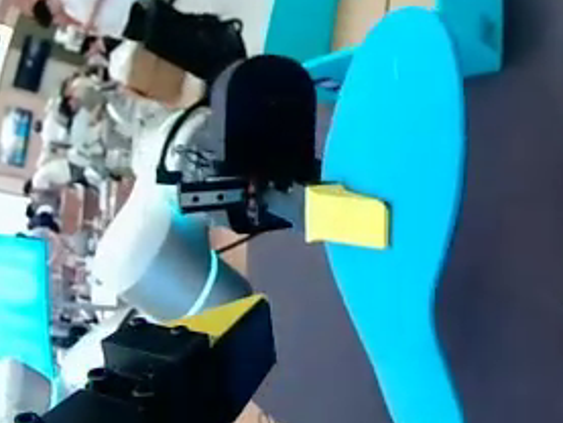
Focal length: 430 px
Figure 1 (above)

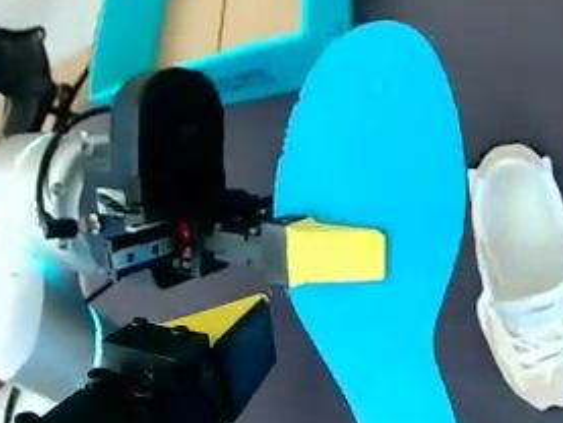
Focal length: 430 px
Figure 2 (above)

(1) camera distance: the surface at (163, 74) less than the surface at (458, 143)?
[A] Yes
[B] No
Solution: [B] No
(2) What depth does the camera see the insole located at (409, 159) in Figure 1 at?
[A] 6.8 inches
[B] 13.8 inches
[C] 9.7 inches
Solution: [A] 6.8 inches
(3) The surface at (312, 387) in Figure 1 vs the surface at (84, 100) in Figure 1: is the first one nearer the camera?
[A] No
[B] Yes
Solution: [B] Yes
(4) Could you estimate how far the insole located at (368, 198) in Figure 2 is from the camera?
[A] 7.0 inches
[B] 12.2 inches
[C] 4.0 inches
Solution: [A] 7.0 inches
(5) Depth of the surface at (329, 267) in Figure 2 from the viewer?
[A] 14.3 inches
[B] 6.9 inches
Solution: [B] 6.9 inches
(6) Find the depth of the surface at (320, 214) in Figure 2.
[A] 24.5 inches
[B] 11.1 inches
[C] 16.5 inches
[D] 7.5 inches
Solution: [D] 7.5 inches
